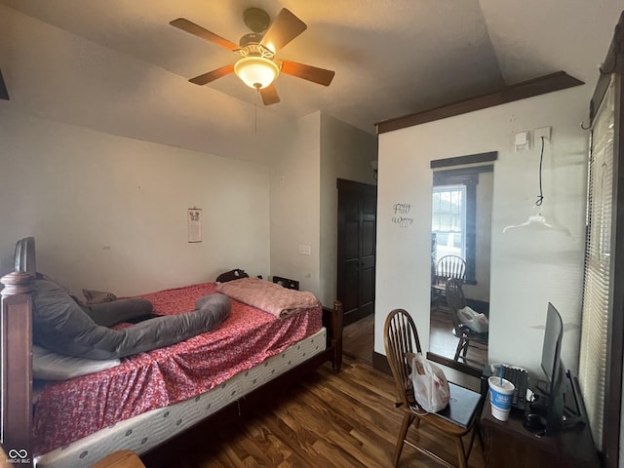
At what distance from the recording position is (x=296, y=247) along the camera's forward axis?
3578mm

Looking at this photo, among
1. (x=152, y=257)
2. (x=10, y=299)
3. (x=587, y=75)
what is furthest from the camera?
(x=152, y=257)

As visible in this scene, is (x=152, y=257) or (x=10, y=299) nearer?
(x=10, y=299)

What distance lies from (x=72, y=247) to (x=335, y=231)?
9.03 feet

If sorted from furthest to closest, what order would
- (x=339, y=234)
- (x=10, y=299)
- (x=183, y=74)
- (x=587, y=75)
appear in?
1. (x=339, y=234)
2. (x=183, y=74)
3. (x=587, y=75)
4. (x=10, y=299)

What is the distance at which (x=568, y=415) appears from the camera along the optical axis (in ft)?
4.07

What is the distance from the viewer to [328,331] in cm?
271

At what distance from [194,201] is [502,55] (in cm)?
320

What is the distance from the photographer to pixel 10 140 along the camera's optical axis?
200 centimetres

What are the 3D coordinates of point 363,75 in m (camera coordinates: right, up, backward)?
(0.47, 1.44, -2.38)

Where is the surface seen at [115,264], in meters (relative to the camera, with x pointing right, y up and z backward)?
(-1.92, -0.30, -2.56)

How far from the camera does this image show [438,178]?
2232mm

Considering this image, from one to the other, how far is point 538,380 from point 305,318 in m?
1.72

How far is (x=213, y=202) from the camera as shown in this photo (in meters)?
3.32

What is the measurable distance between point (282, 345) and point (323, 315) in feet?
2.09

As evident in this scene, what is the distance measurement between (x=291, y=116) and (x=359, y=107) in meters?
0.87

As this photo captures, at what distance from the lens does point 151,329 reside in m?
1.64

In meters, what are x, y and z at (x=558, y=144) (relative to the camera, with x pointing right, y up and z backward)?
(1.61, 0.58, -1.71)

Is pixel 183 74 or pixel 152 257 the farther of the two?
pixel 152 257

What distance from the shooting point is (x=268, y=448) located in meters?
1.74

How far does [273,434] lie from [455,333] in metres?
1.63

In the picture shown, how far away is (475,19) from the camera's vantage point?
1683mm

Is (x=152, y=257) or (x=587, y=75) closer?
(x=587, y=75)
